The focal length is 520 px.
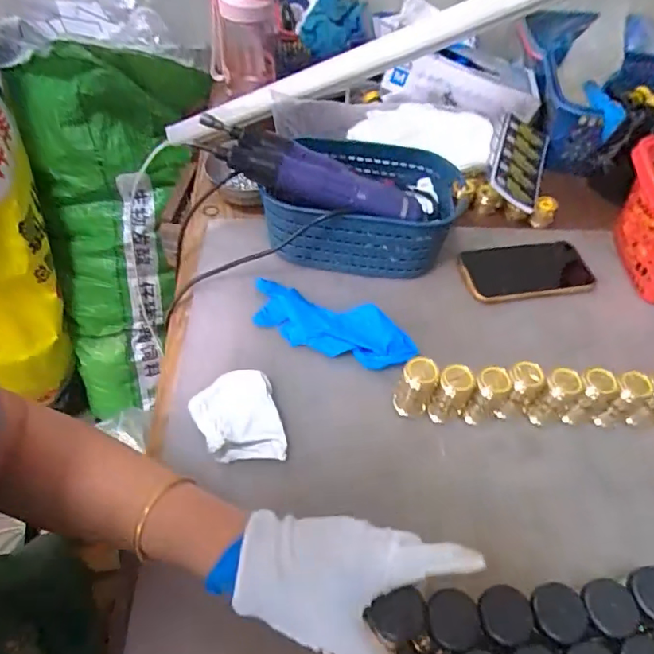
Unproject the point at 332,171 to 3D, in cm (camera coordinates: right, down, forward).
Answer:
(0.6, -16.4, 54.7)

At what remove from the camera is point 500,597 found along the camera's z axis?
340 mm

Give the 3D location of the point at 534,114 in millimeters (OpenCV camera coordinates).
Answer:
(282, -290, 705)

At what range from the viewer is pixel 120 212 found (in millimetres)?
817

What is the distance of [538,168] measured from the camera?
2.212ft

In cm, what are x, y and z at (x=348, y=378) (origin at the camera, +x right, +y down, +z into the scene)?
(2.2, 5.1, 51.4)

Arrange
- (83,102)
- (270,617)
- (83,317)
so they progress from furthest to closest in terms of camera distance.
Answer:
(83,317), (83,102), (270,617)

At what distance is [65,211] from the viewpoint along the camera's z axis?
82.3 cm

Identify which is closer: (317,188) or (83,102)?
(317,188)

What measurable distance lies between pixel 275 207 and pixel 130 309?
457 millimetres

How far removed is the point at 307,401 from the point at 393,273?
184 millimetres

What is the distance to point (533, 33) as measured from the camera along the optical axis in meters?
0.78

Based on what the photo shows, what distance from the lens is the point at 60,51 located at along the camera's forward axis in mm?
677

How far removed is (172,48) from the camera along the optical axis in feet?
2.42

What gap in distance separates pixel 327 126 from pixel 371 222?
188 mm

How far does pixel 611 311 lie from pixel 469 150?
0.894 feet

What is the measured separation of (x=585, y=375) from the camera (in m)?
0.47

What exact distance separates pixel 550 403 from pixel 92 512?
0.39 metres

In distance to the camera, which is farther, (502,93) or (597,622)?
(502,93)

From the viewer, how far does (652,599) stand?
341 millimetres

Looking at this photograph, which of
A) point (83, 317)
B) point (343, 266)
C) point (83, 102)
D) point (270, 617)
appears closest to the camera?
point (270, 617)

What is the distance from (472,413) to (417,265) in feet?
0.60

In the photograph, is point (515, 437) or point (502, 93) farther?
point (502, 93)
